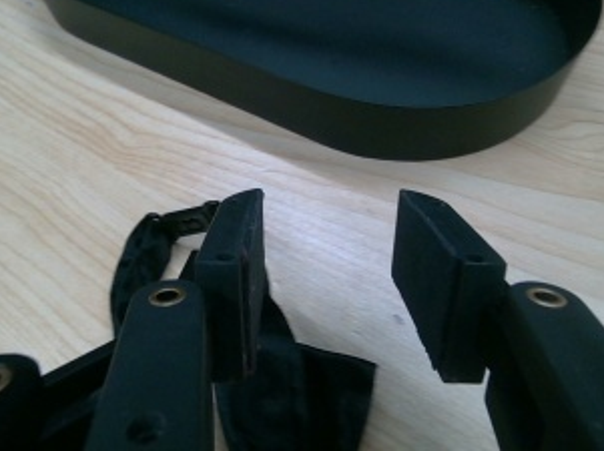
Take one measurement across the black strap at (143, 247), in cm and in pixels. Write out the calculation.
Actual span: about 1.8 cm
Edges: (129, 235), (166, 267)
Span in the image = sqrt((166 - 129)^2 + (267 - 235)^2) = 49 px
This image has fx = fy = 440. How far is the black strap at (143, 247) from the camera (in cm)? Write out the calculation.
Distance from the camera = focal length * actual span / span in the image = 440 * 1.8 / 49 = 16.2 cm
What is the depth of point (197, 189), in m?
0.173
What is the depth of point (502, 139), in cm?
17.1
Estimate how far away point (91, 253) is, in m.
0.161
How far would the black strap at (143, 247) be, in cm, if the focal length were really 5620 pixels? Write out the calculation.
Distance from the camera = focal length * actual span / span in the image = 5620 * 1.8 / 49 = 206.4 cm
